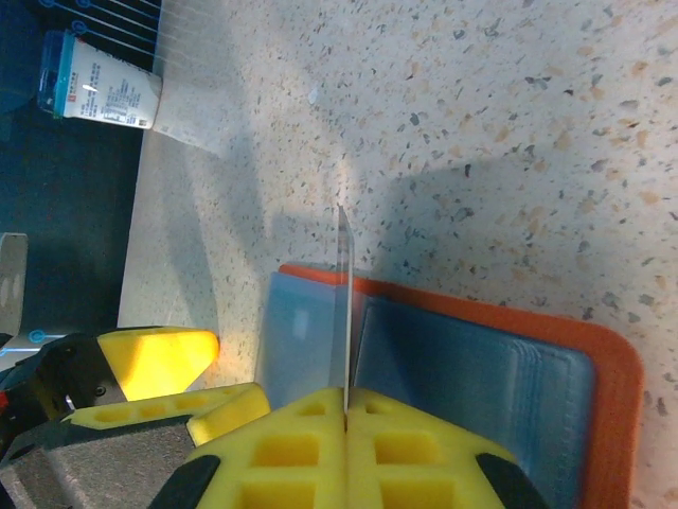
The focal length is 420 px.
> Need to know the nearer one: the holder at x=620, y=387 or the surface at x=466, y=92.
The holder at x=620, y=387 is nearer.
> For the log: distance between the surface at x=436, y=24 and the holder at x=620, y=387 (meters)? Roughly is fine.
Approximately 0.11 meters.
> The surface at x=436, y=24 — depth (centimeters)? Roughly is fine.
13 centimeters, roughly.
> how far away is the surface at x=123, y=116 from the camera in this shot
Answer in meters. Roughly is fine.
Close to 0.48 meters.
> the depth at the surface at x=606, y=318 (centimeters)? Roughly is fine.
The surface at x=606, y=318 sits about 8 centimeters away.
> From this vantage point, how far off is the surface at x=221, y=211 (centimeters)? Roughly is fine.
The depth is 27 centimeters.
